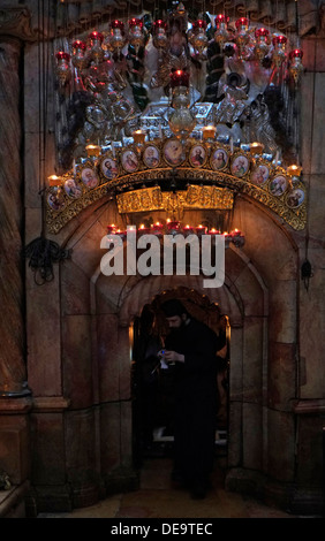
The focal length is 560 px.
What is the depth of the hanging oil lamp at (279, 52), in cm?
665.2
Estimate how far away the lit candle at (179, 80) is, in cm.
634.8
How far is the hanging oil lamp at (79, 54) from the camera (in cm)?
679.7
